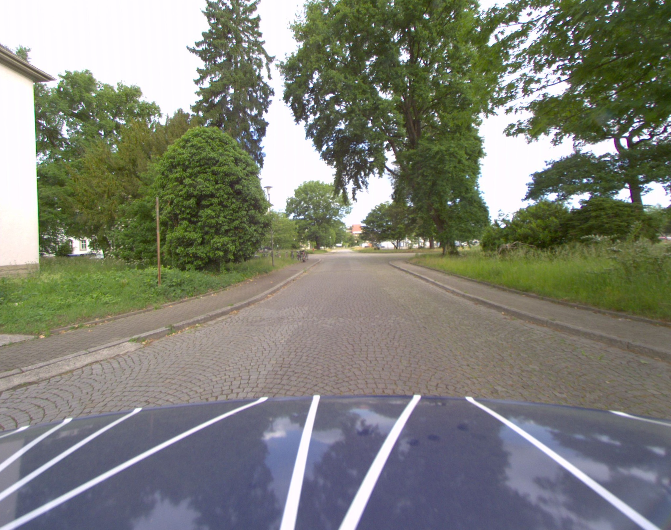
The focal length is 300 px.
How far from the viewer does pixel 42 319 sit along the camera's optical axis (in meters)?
5.88

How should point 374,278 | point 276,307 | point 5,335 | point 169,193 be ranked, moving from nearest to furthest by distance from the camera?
point 5,335
point 276,307
point 169,193
point 374,278

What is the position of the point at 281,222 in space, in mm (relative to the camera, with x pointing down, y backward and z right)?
(-8045, -54835, -10502)

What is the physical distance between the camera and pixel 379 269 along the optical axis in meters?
20.6

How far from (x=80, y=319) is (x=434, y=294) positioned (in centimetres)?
974

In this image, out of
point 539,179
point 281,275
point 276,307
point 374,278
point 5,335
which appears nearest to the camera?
point 5,335

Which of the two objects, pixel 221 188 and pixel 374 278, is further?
pixel 374 278

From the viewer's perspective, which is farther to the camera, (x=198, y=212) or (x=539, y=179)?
(x=539, y=179)

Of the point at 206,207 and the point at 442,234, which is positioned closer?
the point at 206,207

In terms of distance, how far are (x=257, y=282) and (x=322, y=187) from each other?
2307 inches

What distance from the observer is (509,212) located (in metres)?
18.4

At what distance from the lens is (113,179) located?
17.9 meters

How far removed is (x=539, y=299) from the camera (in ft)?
26.8

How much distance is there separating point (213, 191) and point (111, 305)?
247 inches

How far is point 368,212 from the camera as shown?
72933mm

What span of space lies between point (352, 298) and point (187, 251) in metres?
7.18

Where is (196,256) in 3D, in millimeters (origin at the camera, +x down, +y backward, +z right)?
(-375, -11956, -5830)

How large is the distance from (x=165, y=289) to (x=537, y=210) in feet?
62.8

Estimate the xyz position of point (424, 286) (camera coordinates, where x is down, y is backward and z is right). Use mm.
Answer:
(842, -12226, 3480)

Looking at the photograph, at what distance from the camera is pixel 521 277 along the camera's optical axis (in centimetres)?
974

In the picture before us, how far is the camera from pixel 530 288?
28.6 ft

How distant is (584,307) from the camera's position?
7011 millimetres

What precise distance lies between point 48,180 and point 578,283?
38158mm
